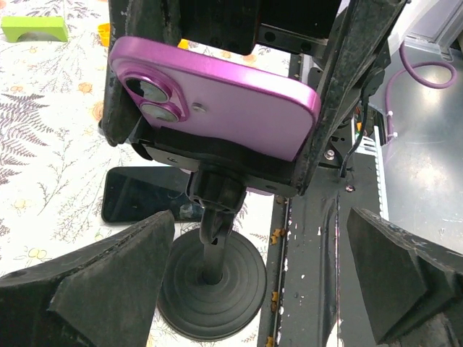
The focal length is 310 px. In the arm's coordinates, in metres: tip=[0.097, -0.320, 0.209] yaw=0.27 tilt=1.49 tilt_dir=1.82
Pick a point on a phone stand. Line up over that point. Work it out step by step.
Phone stand: pixel (213, 288)
Spot straight below the gripper: (260, 215)
Offset right in the picture ≈ -0.016 m
Offset up in the picture ≈ 0.017 m (measured in the arm's xy plane; from this camera angle, the point appears below the landing spot)
Picture right, in the arm's axes = (cos(yaw), sin(yaw)) = (cos(0.27), sin(0.27)) = (0.964, 0.267)
Picture up, in the arm's axes = (-sin(yaw), cos(yaw)) = (-0.267, 0.964)
Move = offset right × picture right + offset up × picture up = -0.016 × (0.964, 0.267) + 0.017 × (-0.267, 0.964) = (-0.020, 0.012) m
Goal = tip + move = (0.097, -0.320) + (-0.020, 0.012) = (0.077, -0.308) m
Length of the move = √((-0.020)² + 0.012²) = 0.023 m
Already lined up (within 0.02 m)? 0.023 ≥ 0.02, so no
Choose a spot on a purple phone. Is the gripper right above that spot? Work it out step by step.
Purple phone: pixel (202, 95)
Spot straight below the gripper: (260, 215)
Offset right in the picture ≈ -0.029 m
Offset up in the picture ≈ 0.011 m
Picture right, in the arm's axes = (cos(yaw), sin(yaw)) = (cos(0.27), sin(0.27)) = (0.964, 0.267)
Picture up, in the arm's axes = (-sin(yaw), cos(yaw)) = (-0.267, 0.964)
Move = offset right × picture right + offset up × picture up = -0.029 × (0.964, 0.267) + 0.011 × (-0.267, 0.964) = (-0.031, 0.003) m
Goal = tip + move = (0.097, -0.320) + (-0.031, 0.003) = (0.066, -0.317) m
Length of the move = √((-0.031)² + 0.003²) = 0.031 m
Lined up (within 0.02 m)? 0.031 ≥ 0.02, so no
